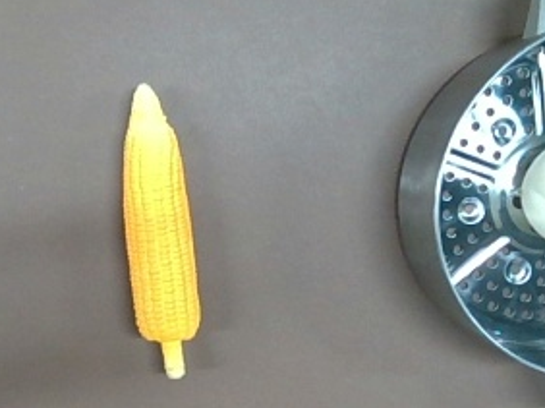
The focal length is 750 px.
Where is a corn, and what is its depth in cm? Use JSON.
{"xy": [155, 194], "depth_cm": 51.7}
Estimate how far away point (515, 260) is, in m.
0.55
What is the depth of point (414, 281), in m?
0.57
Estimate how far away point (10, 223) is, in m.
0.56
